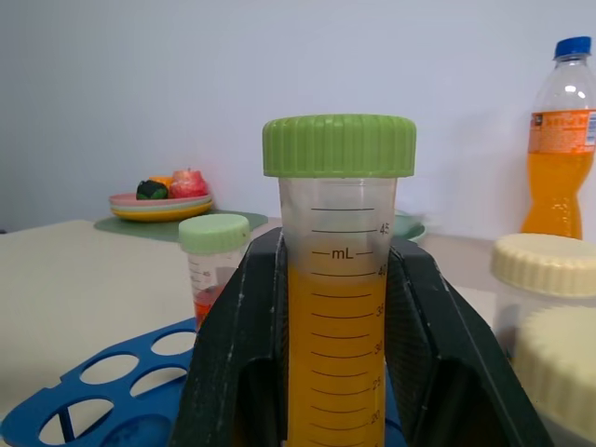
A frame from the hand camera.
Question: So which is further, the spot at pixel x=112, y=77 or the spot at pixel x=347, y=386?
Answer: That would be the spot at pixel x=112, y=77.

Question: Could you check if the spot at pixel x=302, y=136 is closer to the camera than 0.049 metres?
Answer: nope

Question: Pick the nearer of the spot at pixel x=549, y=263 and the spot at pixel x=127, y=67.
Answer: The spot at pixel x=549, y=263 is the nearer one.

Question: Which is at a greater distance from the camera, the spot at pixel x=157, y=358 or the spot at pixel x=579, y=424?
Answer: Looks like the spot at pixel x=157, y=358.

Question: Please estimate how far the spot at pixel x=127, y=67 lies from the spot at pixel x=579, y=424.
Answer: About 0.910 metres.

